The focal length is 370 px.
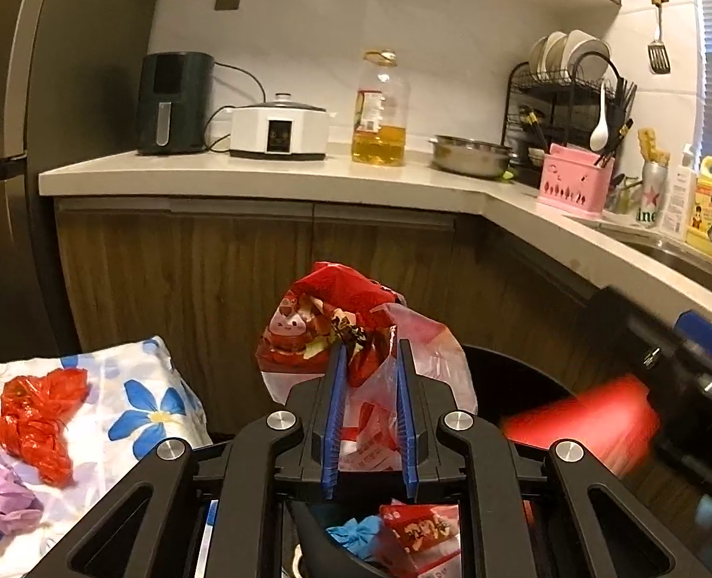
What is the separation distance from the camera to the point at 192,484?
0.202 feet

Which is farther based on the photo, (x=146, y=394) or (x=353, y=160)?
(x=353, y=160)

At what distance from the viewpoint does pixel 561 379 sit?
0.466 m

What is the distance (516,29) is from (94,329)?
5.501ft

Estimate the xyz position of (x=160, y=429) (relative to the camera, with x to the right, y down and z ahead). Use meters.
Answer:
(-0.176, 0.128, 0.274)

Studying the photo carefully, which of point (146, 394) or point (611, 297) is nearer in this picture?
point (611, 297)

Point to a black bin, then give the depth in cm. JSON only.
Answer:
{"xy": [503, 361], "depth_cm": 29.4}

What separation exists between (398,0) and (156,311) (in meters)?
1.209

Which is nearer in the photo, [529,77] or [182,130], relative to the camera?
[182,130]

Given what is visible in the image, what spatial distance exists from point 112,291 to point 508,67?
144.8cm

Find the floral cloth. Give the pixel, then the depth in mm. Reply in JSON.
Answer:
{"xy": [140, 408], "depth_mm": 289}

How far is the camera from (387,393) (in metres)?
0.115

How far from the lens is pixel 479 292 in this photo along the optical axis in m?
0.748

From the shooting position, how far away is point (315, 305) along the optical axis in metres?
0.123

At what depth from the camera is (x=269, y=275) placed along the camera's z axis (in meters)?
0.723

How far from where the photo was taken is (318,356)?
12.0cm

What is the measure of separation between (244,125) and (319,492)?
923mm

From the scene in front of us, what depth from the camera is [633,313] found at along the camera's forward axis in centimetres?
9.1

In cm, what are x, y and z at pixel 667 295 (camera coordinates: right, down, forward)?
(30.8, 1.4, 26.2)
